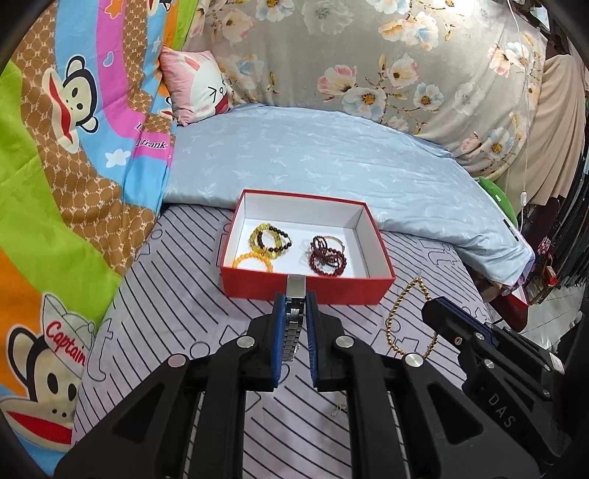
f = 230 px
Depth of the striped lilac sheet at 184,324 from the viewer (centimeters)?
25.8 centimeters
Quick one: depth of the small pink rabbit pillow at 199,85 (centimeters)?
68.1 centimeters
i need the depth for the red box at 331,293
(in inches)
11.7 inches
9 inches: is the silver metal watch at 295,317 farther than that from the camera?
No
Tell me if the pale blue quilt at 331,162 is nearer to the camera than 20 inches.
No
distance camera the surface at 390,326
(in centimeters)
29.6 centimeters
